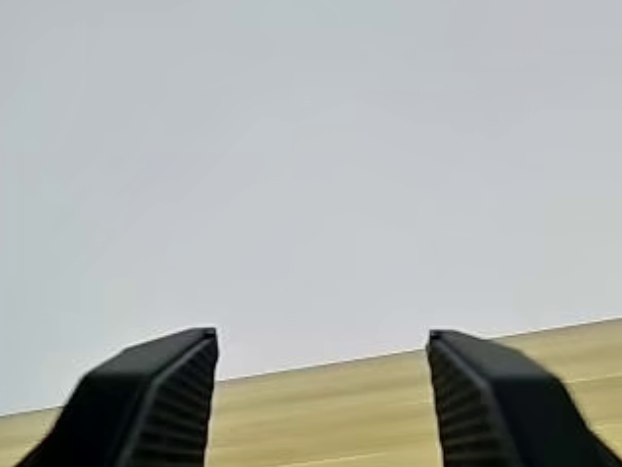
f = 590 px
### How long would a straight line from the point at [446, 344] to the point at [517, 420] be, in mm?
roughly 26 mm

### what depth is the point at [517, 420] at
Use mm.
65 mm or so.

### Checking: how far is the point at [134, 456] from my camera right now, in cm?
Approximately 6.1 cm.

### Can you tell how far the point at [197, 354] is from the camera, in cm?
The point at [197, 354] sits about 8.3 cm away.

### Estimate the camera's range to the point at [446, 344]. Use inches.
Looks like 3.6 in.

